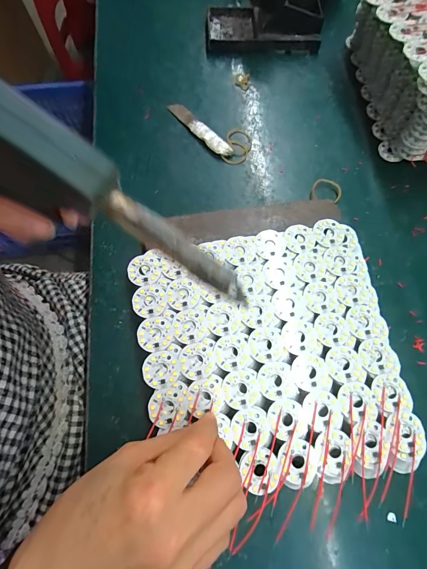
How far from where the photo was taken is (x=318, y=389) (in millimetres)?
263

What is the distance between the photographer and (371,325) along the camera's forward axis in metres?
0.281

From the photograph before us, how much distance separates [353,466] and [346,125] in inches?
14.49

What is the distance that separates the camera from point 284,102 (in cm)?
38.4

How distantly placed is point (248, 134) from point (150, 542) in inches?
15.06

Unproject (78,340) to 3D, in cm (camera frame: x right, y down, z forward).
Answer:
(-14.5, 6.0, 33.8)

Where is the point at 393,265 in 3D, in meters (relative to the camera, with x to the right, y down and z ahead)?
(0.187, -0.020, 0.320)

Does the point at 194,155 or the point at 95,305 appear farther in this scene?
the point at 194,155

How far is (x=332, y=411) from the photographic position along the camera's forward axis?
0.258m

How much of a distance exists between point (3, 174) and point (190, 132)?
24.3 cm

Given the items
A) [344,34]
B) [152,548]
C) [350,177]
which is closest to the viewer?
[152,548]

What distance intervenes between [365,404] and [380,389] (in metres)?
0.019

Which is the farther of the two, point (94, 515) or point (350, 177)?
point (350, 177)

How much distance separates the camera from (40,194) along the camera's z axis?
17.5cm

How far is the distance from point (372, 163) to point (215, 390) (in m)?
0.315

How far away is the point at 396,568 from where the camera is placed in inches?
9.46

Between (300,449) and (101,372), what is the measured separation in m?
0.183

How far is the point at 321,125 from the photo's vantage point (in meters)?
0.380

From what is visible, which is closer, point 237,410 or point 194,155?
point 237,410

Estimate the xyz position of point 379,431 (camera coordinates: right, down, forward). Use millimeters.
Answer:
(136, 120, 254)

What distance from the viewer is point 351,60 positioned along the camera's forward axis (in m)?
0.408

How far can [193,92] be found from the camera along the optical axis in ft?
1.295

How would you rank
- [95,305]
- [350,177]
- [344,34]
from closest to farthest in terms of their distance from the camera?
[95,305]
[350,177]
[344,34]
